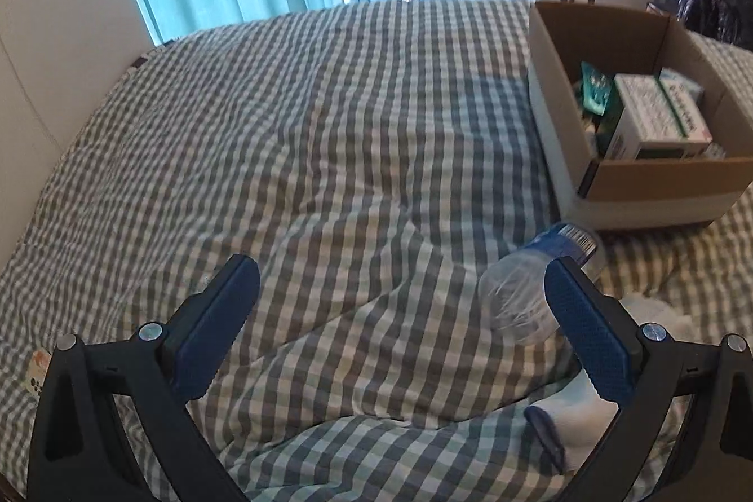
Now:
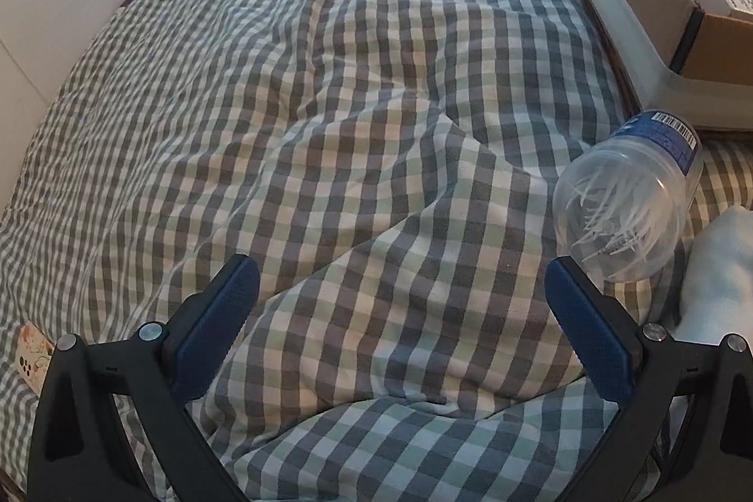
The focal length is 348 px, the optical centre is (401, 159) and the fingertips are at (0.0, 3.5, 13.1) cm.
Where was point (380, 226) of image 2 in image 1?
[361, 300]
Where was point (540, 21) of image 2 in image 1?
[490, 143]
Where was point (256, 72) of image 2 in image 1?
[267, 172]
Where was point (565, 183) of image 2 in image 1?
[488, 277]
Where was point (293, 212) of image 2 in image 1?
[299, 287]
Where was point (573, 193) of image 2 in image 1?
[494, 284]
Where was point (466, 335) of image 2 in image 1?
[417, 375]
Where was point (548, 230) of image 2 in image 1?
[474, 308]
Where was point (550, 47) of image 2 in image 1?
[495, 167]
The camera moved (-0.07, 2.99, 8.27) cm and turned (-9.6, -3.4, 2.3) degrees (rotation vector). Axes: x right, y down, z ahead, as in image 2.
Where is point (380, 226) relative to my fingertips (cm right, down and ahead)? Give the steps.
Same point in image 1: (361, 300)
Lens distortion: too large to triangulate
Depth by eye ≈ 18.6 cm
Right of the camera = (x − centre x) × depth / focal length = (380 − 401) × 18.6 / 348 = -1.1 cm
Down from the camera = (y − centre y) × depth / focal length = (226 − 159) × 18.6 / 348 = 3.6 cm
Offset = (right, down, depth) − fingertips = (-1.1, 3.6, 18.6) − (0.0, 3.5, 13.1) = (-1.1, 0.1, 5.5) cm
Between the fingers? no
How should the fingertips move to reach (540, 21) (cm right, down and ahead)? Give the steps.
Same point in image 1: (490, 143)
Lens distortion: too large to triangulate
Depth by eye ≈ 22.7 cm
Right of the camera ≈ 10.2 cm
Down from the camera ≈ -10.2 cm
Offset = (right, down, depth) − fingertips = (10.2, -10.2, 22.7) − (0.0, 3.5, 13.1) = (10.2, -13.7, 9.6) cm
Between the fingers? no
